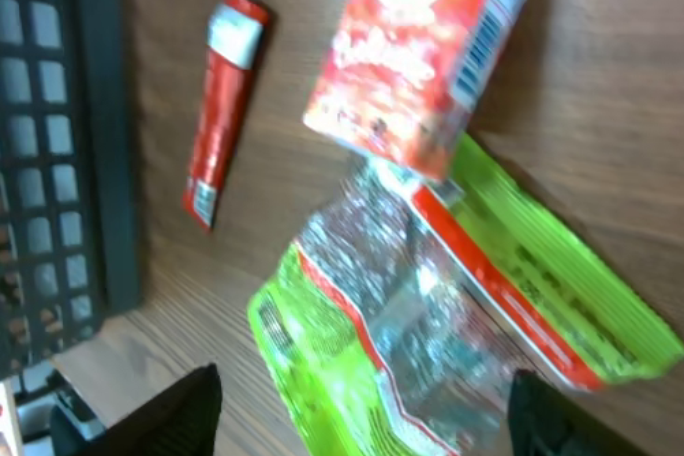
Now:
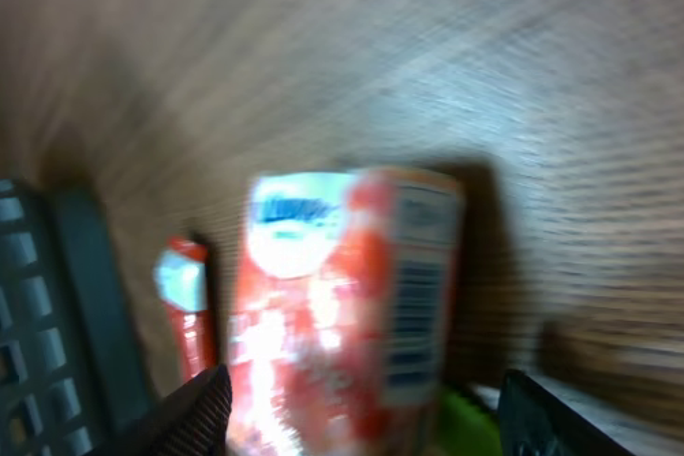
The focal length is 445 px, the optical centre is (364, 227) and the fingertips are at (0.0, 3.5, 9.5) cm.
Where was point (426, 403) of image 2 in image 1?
[468, 111]
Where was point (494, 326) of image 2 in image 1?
[511, 92]
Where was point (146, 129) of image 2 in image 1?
out of view
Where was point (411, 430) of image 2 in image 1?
[458, 122]
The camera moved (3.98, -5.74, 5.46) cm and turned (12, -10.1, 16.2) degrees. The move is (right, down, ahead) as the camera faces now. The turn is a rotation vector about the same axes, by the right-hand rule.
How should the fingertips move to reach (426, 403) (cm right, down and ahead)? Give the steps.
In image 1: (468, 111)
Lens distortion: small
Without the rotation = (468, 111) rotated by (-12, 10.1, -16.2) degrees = (524, 167)
Shift in y = 167 − 403 = -236 px
Pixels from centre = 167 − 227 = -60 px
Depth = (focal length × move down − pixels from centre × move ahead) ÷ shift = (445 × (-5.74) − (-60) × 5.46) ÷ (-236) = (-2554.3 − (-327.6)) ÷ (-236) = -2226.7 ÷ (-236) = 9.4 cm
Right of the camera = (x − centre x) × depth ÷ focal length = (426 − 364) × 9.4 ÷ 445 = 1.3 cm
Down from the camera = (y − centre y) × depth ÷ focal length = (403 − 227) × 9.4 ÷ 445 = 3.7 cm
Offset = (right, down, depth) − fingertips = (1.3, 3.7, 9.4) − (0.0, 3.5, 9.5) = (1.3, 0.2, -0.1) cm
Would the fingertips close on that exact spot? yes
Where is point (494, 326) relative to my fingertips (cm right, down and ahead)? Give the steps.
In image 1: (511, 92)
Lens distortion: small
Without the rotation = (511, 92) rotated by (-12, 10.1, -16.2) degrees = (561, 136)
Shift in y = 136 − 326 = -190 px
Pixels from centre = 136 − 227 = -91 px
Depth = (focal length × move down − pixels from centre × move ahead) ÷ shift = (445 × (-5.74) − (-91) × 5.46) ÷ (-190) = (-2554.3 − (-496.86)) ÷ (-190) = -2057.44 ÷ (-190) = 10.8 cm
Right of the camera = (x − centre x) × depth ÷ focal length = (494 − 364) × 10.8 ÷ 445 = 3.2 cm
Down from the camera = (y − centre y) × depth ÷ focal length = (326 − 227) × 10.8 ÷ 445 = 2.4 cm
Offset = (right, down, depth) − fingertips = (3.2, 2.4, 10.8) − (0.0, 3.5, 9.5) = (3.2, -1.1, 1.3) cm
Would the fingertips close on that exact spot? no
